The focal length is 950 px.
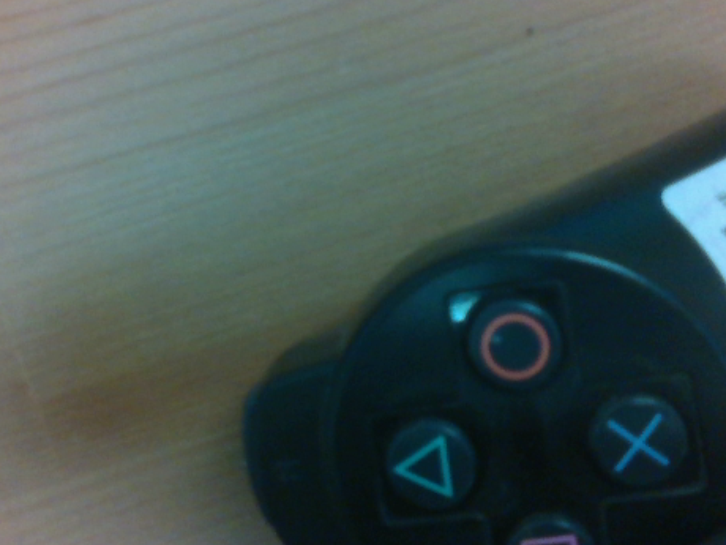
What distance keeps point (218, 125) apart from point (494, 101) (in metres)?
0.037

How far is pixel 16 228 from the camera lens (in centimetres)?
12.4

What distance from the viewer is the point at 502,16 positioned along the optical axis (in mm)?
125

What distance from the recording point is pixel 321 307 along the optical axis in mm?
129

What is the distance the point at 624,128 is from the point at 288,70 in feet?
0.148

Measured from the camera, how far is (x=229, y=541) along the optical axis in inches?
5.26

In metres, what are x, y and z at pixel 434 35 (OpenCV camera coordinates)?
(0.009, -0.031, 0.124)

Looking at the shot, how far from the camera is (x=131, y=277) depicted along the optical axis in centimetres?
12.6

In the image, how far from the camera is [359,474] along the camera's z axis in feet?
0.328

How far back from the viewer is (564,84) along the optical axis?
127 millimetres

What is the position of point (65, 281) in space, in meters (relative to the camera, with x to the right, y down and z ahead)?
(-0.039, 0.001, 0.126)

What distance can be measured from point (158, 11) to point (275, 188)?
0.089ft

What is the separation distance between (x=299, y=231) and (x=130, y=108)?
27 millimetres

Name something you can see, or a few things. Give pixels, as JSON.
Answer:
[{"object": "gamepad", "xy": [542, 441]}]

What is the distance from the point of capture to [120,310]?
0.417 feet
